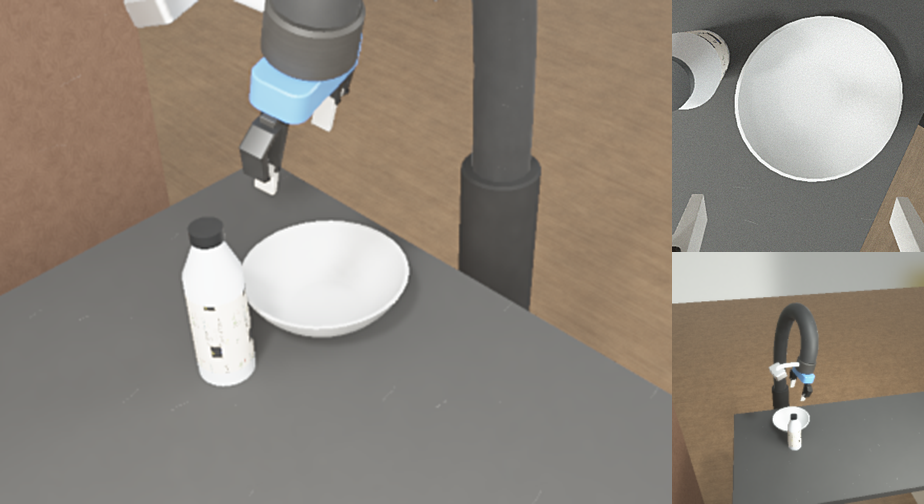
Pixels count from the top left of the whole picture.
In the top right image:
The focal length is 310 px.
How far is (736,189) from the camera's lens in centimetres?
36.7

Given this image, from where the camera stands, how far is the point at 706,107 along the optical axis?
1.089ft

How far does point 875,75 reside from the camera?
32.5cm

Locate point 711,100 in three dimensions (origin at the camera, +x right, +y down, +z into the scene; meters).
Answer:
(-0.092, -0.028, 0.330)

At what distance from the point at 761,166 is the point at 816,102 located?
0.10 meters

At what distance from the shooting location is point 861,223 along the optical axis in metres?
0.41

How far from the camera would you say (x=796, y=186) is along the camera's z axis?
37.7cm

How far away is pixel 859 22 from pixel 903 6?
4.8 cm

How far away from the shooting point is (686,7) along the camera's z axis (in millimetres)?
298

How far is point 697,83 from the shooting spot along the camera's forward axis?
0.19 meters

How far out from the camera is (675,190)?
1.169 ft

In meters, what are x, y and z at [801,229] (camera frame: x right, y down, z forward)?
(0.004, 0.129, 0.397)
